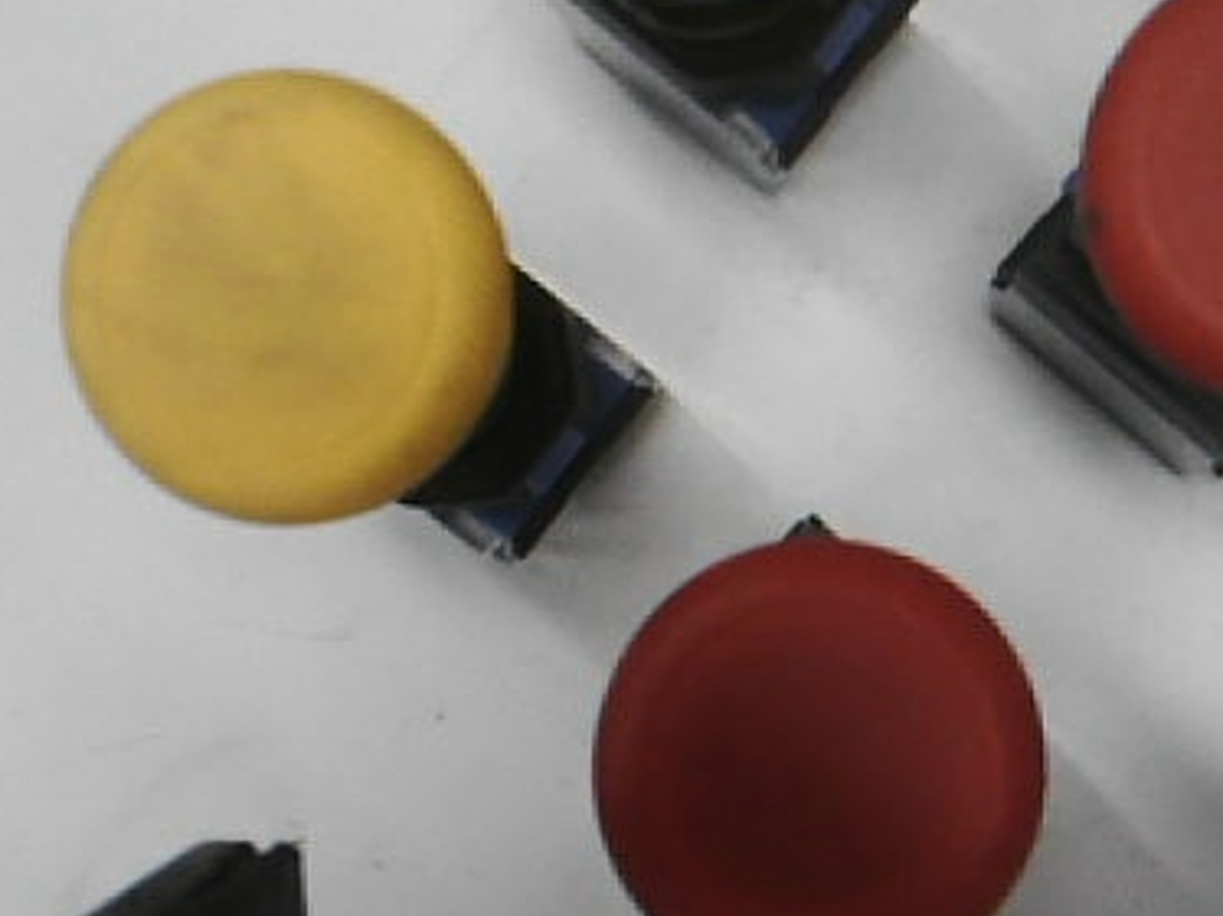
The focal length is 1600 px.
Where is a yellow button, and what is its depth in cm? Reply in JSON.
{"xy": [286, 273], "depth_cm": 13.4}
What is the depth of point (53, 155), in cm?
21.1
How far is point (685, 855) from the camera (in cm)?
13.3
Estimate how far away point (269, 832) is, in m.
0.21
